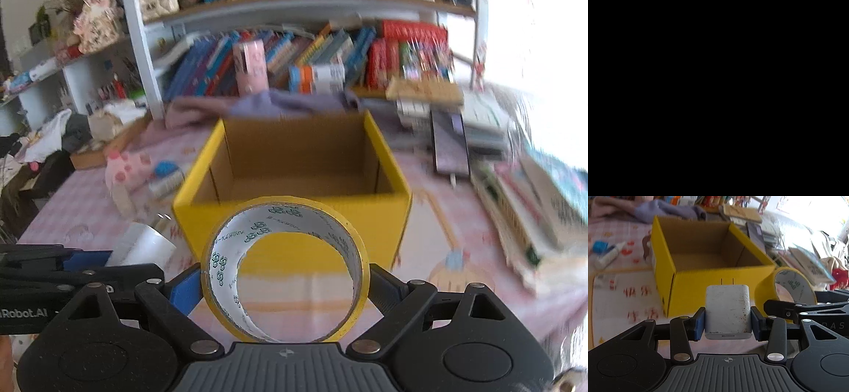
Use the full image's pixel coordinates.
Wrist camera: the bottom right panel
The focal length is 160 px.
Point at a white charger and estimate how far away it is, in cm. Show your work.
Position in the image: (728, 312)
Edges: (728, 284), (728, 340)
Size in the image = 340 - 284 = 56 px
True size ≈ 5.0 cm
Distance from the camera = focal length * true size / size in the image = 160 * 5.0 / 56 = 14.3 cm
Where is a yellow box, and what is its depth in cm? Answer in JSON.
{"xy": [694, 290], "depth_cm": 27.1}
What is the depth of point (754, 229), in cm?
67.4
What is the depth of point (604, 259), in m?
0.293
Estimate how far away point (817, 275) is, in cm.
54.6
